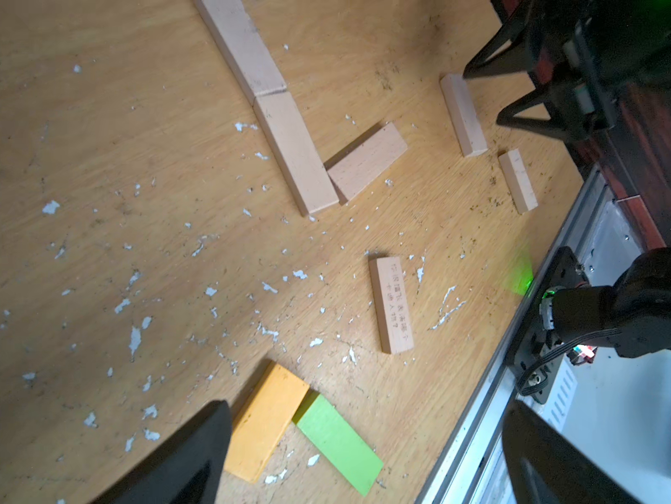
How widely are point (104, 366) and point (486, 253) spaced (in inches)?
13.40

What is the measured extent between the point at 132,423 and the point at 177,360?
1.39 inches

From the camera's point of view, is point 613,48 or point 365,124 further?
point 365,124

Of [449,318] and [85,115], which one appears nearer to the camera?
[85,115]

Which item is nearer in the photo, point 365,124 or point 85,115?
point 85,115

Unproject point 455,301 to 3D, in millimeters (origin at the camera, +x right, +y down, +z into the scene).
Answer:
(126, 48, 282)

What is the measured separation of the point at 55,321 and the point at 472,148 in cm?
37.1

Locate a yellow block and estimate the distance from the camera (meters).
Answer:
(266, 421), 0.182 meters

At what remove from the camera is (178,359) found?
18.1cm

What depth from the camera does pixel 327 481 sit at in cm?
20.3

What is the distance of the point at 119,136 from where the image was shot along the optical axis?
189 millimetres

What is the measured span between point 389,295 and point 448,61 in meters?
0.290

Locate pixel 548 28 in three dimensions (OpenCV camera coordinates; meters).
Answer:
(0.156, -0.153, 0.194)

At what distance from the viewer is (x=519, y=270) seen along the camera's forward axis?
0.334 meters

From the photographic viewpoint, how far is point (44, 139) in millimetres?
175

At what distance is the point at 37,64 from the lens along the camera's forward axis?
17.9 cm

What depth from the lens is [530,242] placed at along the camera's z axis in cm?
35.2

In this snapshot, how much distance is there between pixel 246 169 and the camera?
217 millimetres
